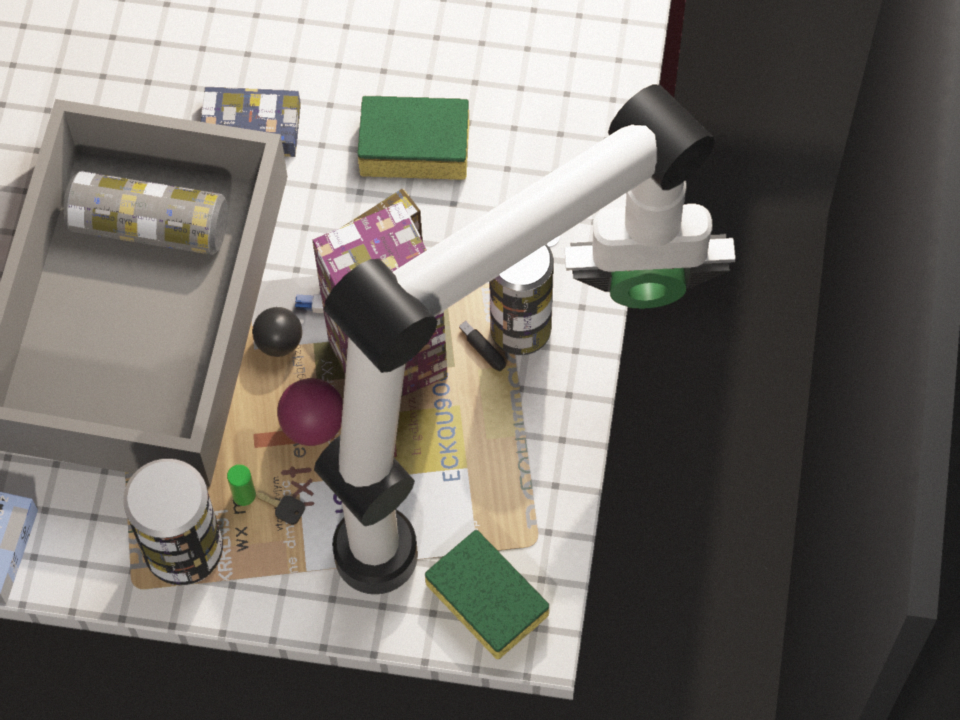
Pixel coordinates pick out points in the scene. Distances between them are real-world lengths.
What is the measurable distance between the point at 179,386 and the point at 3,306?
0.534ft

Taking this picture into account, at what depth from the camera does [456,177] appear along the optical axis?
2150mm

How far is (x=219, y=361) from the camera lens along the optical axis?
6.566ft

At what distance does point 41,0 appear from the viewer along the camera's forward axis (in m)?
2.238

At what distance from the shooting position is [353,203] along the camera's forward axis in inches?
84.53

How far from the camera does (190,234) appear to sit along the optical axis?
2.083m

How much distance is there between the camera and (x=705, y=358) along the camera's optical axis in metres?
3.033

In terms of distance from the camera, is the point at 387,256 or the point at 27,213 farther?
the point at 27,213

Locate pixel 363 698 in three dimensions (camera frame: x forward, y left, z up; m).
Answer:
(2.857, 0.137, -0.398)

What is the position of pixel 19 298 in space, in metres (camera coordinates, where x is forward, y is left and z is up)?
(2.061, 0.390, 0.052)

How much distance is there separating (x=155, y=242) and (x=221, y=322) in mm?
127

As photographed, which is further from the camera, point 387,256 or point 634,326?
point 634,326

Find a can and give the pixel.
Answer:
[173, 521]

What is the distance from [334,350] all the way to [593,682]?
91.2 centimetres

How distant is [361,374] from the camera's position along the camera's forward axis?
5.482 feet

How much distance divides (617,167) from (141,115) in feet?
1.821

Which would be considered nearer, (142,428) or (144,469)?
(144,469)

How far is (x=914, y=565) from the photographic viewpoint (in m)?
1.666
